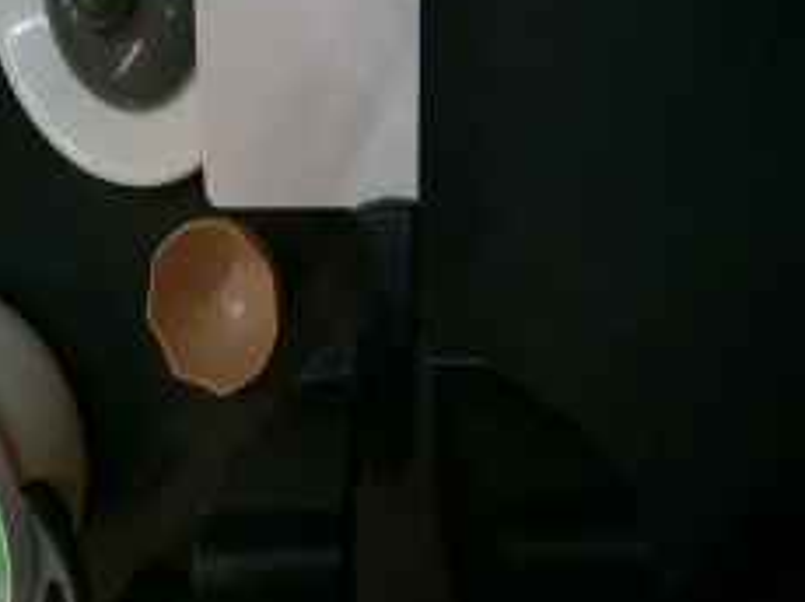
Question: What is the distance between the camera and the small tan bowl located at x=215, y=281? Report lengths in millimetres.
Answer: approx. 192mm

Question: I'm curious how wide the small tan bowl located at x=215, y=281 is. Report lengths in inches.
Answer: approx. 1.7in

